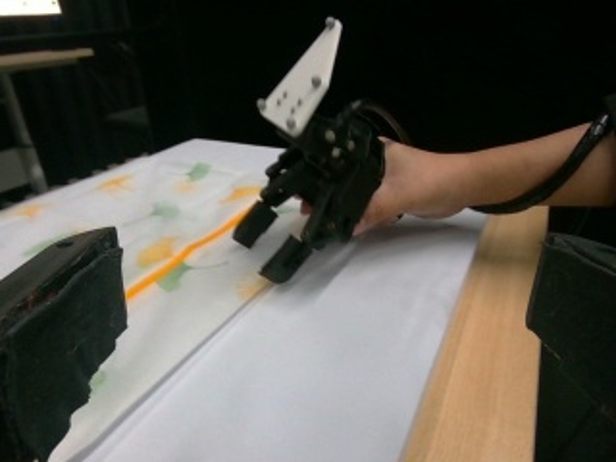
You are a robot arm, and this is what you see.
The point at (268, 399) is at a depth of 23.8 centimeters.
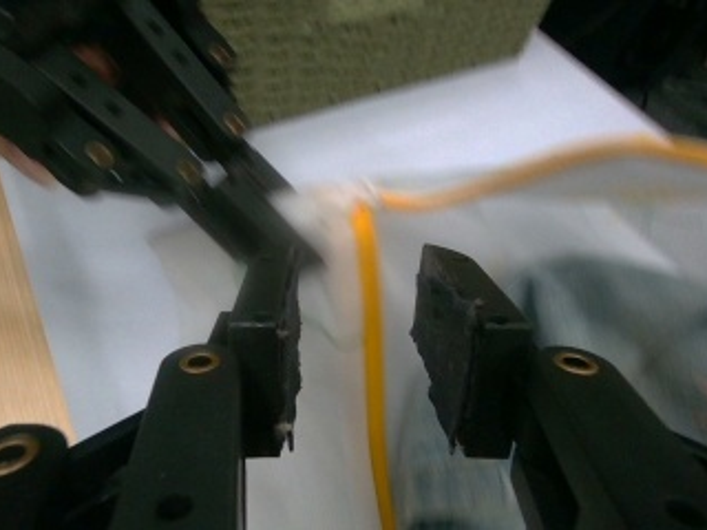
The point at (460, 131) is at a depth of 38.4 centimeters.
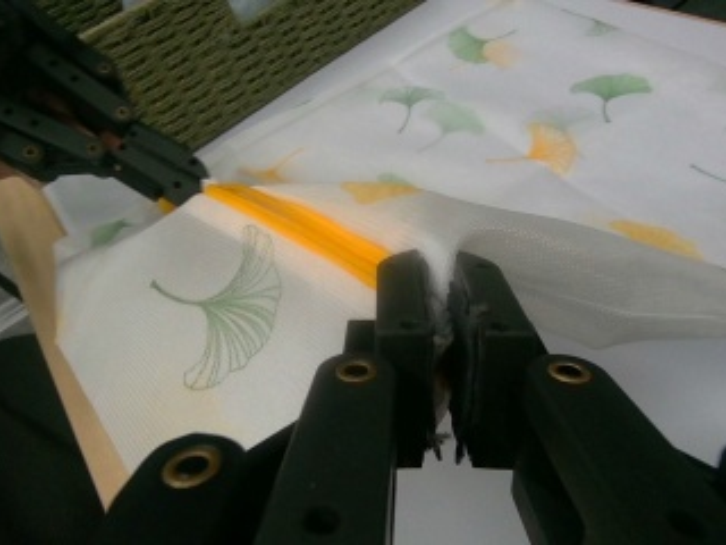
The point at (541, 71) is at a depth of 39.8 centimeters.
